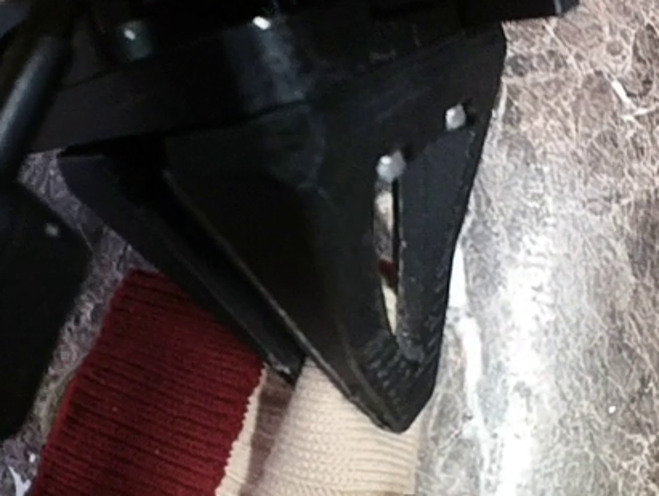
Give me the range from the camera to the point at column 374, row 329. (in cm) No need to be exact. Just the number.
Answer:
8
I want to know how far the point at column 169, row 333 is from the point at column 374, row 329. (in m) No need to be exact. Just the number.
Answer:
0.06
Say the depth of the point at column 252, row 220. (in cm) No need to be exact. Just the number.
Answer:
6
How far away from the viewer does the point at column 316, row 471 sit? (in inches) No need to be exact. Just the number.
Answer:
4
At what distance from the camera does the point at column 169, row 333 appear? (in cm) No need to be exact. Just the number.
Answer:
12
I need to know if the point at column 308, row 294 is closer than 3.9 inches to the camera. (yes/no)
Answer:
yes
